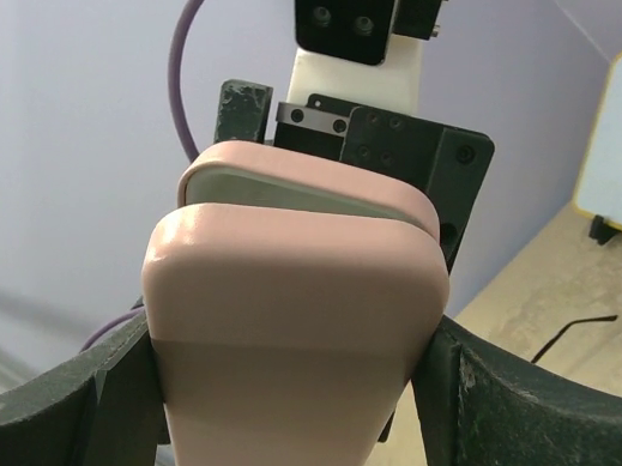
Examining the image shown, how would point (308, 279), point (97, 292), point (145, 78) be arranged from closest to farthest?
point (308, 279) < point (145, 78) < point (97, 292)

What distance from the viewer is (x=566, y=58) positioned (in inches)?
28.32

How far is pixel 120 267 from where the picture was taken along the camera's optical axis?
76.3cm

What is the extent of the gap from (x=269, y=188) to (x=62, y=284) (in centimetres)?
77.7

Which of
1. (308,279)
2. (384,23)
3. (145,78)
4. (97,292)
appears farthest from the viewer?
(97,292)

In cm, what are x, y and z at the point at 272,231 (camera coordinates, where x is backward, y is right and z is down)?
(-9.7, -0.8, 0.0)

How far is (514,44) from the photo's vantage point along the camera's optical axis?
71.2 centimetres

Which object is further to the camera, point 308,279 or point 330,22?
point 330,22

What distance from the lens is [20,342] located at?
0.794 metres

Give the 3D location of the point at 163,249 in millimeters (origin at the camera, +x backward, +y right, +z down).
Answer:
(-95, -30, 3)

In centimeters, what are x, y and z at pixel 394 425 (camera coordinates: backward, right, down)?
(-71.7, 13.0, 29.8)

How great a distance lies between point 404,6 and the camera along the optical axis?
19.3 centimetres

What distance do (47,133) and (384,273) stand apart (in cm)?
75.4

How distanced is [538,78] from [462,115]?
12.5cm

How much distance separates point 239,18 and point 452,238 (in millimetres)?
595

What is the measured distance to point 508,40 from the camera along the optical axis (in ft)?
2.326

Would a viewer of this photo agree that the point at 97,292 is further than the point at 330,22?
Yes

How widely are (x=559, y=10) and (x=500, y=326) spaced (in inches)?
18.37

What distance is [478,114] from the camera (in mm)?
734

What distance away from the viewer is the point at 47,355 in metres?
0.802

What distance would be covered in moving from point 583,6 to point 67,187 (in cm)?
79.6

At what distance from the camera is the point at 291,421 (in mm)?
133

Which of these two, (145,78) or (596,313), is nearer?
(596,313)
